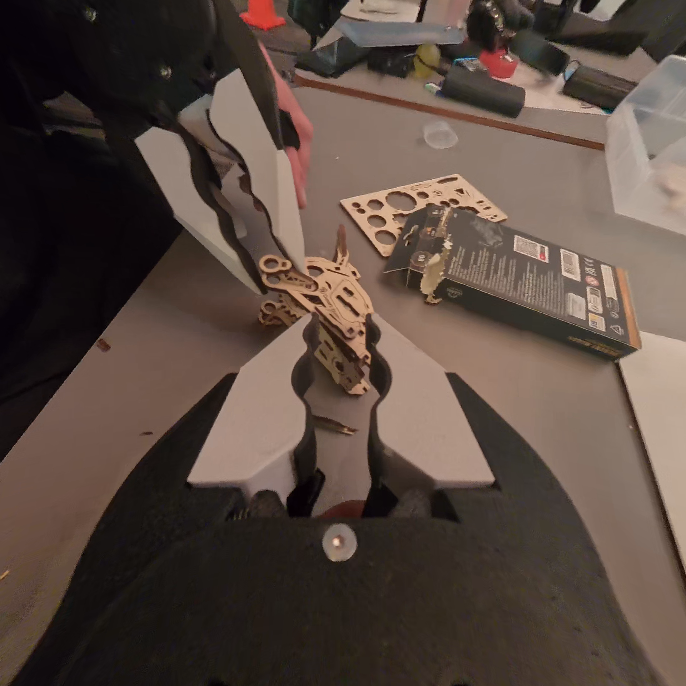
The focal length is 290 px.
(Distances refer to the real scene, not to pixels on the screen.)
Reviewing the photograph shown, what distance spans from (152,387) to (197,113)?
0.544 feet

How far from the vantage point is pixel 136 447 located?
0.169m

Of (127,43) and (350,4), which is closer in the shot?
(127,43)

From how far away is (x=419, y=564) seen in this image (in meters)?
0.047

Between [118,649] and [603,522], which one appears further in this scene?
[603,522]

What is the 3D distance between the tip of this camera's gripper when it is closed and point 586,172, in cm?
47.1

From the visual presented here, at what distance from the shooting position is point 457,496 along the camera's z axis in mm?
60

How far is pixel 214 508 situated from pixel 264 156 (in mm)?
162

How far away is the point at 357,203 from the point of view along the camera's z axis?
30.6 cm

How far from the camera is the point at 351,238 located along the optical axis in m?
0.282

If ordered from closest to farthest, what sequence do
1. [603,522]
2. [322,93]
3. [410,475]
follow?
[410,475]
[603,522]
[322,93]

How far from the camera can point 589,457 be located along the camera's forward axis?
19.5 cm

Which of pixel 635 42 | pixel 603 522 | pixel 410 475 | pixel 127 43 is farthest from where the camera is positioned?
pixel 635 42

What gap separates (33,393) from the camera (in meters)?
0.183

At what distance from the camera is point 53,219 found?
22.8cm

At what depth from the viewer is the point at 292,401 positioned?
8.3 centimetres

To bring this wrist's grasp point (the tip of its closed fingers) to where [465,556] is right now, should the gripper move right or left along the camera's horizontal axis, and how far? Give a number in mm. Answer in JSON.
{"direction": "right", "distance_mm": 20}

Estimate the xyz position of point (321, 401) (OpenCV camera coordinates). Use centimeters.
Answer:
(-1.5, 3.9, 19.6)

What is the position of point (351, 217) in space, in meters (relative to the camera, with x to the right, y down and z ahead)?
(0.009, -0.130, 0.297)

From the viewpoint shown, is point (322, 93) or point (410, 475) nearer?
point (410, 475)

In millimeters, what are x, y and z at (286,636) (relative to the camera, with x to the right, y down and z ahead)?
(-8, 40, 40)

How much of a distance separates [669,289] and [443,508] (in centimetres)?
39.3

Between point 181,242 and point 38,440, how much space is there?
17.4 cm

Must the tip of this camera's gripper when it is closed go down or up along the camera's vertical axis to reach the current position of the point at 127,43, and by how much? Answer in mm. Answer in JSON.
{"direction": "up", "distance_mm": 130}

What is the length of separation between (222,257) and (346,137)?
1.029 ft

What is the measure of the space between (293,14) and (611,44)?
1.543 metres

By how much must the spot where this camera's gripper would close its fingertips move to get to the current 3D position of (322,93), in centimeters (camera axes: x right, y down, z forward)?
(-3.1, -36.5, 28.5)
